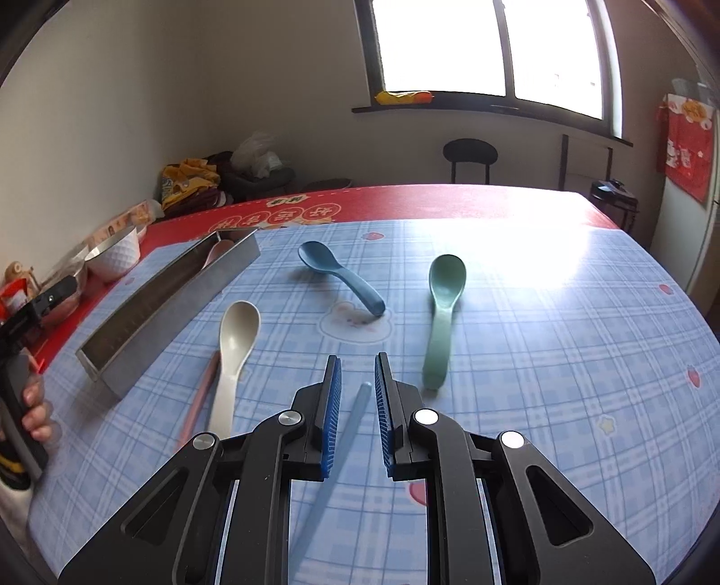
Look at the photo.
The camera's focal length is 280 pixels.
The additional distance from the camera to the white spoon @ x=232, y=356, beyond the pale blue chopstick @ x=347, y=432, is 5.6 centimetres.
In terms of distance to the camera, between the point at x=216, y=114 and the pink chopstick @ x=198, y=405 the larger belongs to the point at x=216, y=114.
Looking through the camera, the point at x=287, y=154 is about 120.6 centimetres away.
